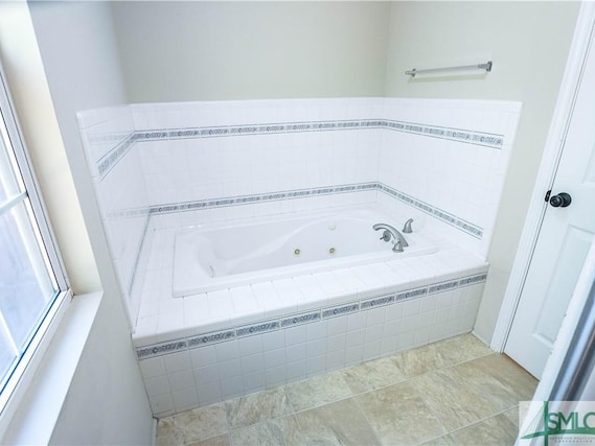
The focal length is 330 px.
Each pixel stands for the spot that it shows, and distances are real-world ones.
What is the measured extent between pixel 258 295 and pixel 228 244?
2.84 feet

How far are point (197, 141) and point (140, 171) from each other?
406 millimetres

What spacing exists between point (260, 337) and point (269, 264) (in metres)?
0.92

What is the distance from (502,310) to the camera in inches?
68.7

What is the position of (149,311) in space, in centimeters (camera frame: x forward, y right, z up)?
(140, -65, -39)

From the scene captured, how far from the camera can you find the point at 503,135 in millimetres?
1595

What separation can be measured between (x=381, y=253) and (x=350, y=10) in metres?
1.60

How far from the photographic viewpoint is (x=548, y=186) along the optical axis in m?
1.45

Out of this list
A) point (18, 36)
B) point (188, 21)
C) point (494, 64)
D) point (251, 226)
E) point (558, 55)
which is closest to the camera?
point (18, 36)

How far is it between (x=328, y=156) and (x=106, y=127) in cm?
155

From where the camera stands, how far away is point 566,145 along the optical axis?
137 cm

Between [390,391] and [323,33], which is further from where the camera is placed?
[323,33]

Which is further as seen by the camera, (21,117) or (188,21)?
(188,21)

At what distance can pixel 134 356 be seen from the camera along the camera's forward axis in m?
1.26

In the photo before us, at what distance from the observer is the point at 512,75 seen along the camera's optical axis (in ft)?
4.93

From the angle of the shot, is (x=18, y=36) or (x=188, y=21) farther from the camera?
(x=188, y=21)

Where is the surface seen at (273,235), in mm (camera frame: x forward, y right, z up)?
(2390, -179, -93)

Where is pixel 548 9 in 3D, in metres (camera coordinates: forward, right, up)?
(1.33, 1.01, 0.86)

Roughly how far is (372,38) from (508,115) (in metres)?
1.15

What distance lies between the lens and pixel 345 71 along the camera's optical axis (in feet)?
7.49

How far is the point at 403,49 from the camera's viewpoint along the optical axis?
217 cm

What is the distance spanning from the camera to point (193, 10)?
1.88 metres

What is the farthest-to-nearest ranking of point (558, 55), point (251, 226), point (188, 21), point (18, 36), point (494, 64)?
point (251, 226) → point (188, 21) → point (494, 64) → point (558, 55) → point (18, 36)
